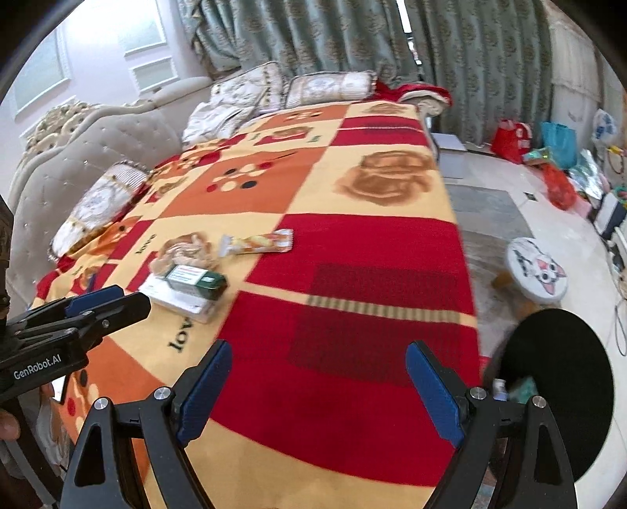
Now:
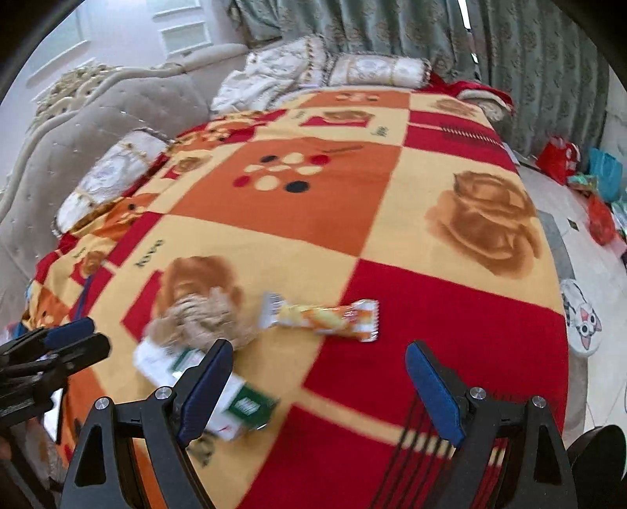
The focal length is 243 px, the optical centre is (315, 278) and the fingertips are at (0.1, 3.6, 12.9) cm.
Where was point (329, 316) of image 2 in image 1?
[260, 239]
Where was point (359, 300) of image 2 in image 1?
[279, 230]
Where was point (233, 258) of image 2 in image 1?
[206, 230]
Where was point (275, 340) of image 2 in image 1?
[230, 262]
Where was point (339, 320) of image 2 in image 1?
[266, 240]
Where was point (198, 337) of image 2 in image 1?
[182, 260]
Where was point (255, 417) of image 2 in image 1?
[212, 283]
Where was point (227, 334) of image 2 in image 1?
[200, 258]
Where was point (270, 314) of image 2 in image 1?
[226, 246]
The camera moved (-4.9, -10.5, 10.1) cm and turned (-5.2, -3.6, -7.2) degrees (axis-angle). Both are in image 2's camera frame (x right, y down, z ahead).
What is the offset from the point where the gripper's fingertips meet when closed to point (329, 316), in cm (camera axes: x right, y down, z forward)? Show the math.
Match in image 1: (260, 239)
Lens distortion: small
Corrected for the turn = (260, 239) rotated by (5.2, 3.6, 7.2) degrees = (282, 211)
Parallax in y = 211 - 316 = -105 px
Pixels from centre = 211 - 278 = -67 px
Depth = (focal length · move down - pixels from centre · move ahead) / parallax = (243 · (-10.5) - (-67) · 10.1) / (-105) = (-2551.5 - (-676.7)) / (-105) = -1874.8 / (-105) = 17.9 cm
Right of the camera = (x - centre x) · depth / focal length = (329 - 315) · 17.9 / 243 = 1.0 cm
Down from the camera = (y - centre y) · depth / focal length = (316 - 278) · 17.9 / 243 = 2.8 cm
Offset = (right, down, depth) - fingertips = (1.0, 2.8, 17.9) - (0.1, 3.6, 12.9) = (0.9, -0.8, 5.0) cm
Between the fingers? no
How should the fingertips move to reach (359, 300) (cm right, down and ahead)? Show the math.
Match in image 1: (279, 230)
Lens distortion: small
Corrected for the turn = (279, 230) rotated by (5.2, 3.6, 7.2) degrees = (302, 204)
Parallax in y = 204 - 300 = -96 px
Pixels from centre = 204 - 278 = -74 px
Depth = (focal length · move down - pixels from centre · move ahead) / parallax = (243 · (-10.5) - (-74) · 10.1) / (-96) = (-2551.5 - (-747.4)) / (-96) = -1804.1 / (-96) = 18.8 cm
Right of the camera = (x - centre x) · depth / focal length = (359 - 315) · 18.8 / 243 = 3.4 cm
Down from the camera = (y - centre y) · depth / focal length = (300 - 278) · 18.8 / 243 = 1.7 cm
Offset = (right, down, depth) - fingertips = (3.4, 1.7, 18.8) - (0.1, 3.6, 12.9) = (3.3, -1.9, 5.9) cm
Between the fingers? no
